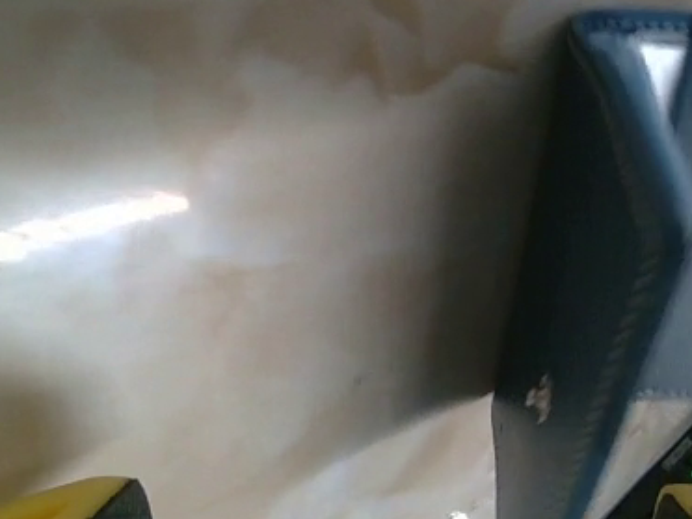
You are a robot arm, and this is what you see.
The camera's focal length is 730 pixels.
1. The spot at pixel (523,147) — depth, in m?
0.147 metres
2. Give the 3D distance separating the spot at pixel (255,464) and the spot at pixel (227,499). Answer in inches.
0.3 inches
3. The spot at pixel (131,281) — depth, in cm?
9.3 centimetres
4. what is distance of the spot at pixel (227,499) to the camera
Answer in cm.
13.1 centimetres
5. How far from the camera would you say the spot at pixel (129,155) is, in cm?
8.5 centimetres
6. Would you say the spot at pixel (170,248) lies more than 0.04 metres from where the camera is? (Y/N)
Y
